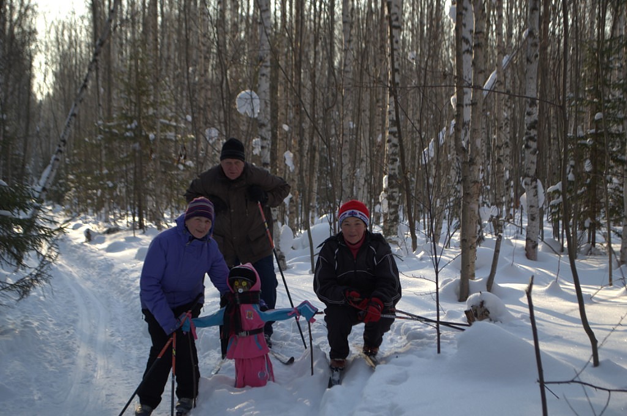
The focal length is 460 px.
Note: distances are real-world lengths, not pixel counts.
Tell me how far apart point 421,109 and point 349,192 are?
1095cm

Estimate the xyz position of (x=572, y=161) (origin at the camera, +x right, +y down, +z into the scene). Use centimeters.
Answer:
(634, -113, 1115)

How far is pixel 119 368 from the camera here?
14.8 ft

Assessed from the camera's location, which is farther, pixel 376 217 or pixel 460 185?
pixel 376 217

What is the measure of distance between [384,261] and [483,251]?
555 centimetres

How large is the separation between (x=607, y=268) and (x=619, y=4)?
4710mm

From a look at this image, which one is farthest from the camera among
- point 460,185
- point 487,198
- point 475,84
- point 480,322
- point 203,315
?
point 487,198

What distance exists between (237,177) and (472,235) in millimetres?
2665

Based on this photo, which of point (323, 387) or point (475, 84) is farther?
point (475, 84)

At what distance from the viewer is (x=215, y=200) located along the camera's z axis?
14.1 feet

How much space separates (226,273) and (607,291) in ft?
14.7

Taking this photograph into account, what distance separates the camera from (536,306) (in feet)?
15.6

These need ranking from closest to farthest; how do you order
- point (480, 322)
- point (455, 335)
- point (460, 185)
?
point (480, 322) → point (455, 335) → point (460, 185)

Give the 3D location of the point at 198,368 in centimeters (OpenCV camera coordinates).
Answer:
(-90, 125, 354)

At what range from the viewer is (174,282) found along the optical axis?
3.39 metres

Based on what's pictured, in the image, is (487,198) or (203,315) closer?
(203,315)

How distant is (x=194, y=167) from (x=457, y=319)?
1610 cm

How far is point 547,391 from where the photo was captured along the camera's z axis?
2.58m

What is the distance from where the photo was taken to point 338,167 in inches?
676

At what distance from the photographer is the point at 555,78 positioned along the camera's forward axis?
289cm

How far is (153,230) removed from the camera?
55.0 feet

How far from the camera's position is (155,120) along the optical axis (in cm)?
1678

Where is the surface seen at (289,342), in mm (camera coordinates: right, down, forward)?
(-244, 1363, 4602)
